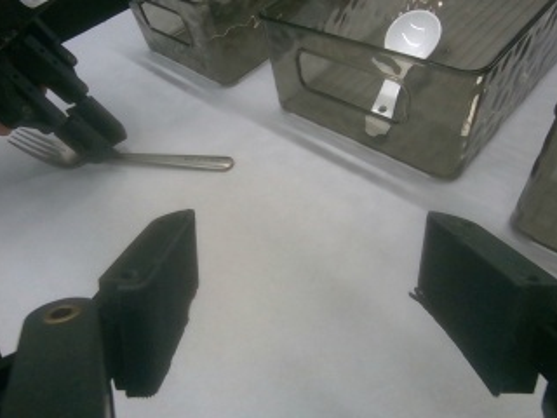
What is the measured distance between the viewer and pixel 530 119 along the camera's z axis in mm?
255

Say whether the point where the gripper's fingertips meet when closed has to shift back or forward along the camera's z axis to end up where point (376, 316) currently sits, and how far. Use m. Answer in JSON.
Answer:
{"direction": "forward", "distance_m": 0.077}

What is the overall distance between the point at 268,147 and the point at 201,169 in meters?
0.053

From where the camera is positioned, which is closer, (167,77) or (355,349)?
(355,349)

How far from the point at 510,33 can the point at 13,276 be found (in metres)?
0.423

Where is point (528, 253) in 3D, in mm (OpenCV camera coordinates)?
(129, 23, 195)

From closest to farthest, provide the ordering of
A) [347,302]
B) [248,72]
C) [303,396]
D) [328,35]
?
1. [303,396]
2. [347,302]
3. [328,35]
4. [248,72]

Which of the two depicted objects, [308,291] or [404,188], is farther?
[404,188]

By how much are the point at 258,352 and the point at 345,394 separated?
46 mm

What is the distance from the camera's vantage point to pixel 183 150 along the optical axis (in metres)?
0.298

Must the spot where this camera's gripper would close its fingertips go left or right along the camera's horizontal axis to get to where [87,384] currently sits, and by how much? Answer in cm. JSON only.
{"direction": "left", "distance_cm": 3.3}

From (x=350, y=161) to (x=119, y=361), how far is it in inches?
8.49

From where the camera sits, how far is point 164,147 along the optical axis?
304mm

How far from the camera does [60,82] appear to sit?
27.0cm

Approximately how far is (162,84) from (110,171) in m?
0.116

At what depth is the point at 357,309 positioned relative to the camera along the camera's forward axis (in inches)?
7.60

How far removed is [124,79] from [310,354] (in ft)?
1.097

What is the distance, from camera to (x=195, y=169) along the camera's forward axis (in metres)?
0.281

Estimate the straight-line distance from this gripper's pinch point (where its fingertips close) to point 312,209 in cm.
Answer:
12.7

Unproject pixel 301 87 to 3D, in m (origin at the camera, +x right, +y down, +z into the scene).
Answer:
(0.017, -0.086, 0.270)

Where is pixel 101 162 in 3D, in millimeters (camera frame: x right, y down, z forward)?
(-143, -38, 305)

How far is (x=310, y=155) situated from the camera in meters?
0.269

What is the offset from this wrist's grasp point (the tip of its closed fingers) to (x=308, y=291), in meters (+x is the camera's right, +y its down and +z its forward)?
(0.009, 0.038, 0.091)

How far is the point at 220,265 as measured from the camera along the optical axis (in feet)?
0.735

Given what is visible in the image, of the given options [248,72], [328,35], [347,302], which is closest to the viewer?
[347,302]

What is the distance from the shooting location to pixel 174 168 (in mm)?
287

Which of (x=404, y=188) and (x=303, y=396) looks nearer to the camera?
(x=303, y=396)
